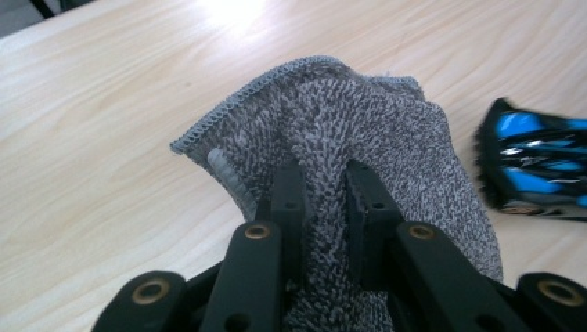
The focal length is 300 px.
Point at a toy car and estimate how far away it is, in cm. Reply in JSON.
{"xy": [530, 141], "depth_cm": 18.4}
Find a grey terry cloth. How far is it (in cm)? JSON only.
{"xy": [320, 115], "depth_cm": 11.4}
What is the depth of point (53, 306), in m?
0.175
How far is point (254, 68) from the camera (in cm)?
24.0
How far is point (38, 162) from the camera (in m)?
0.209
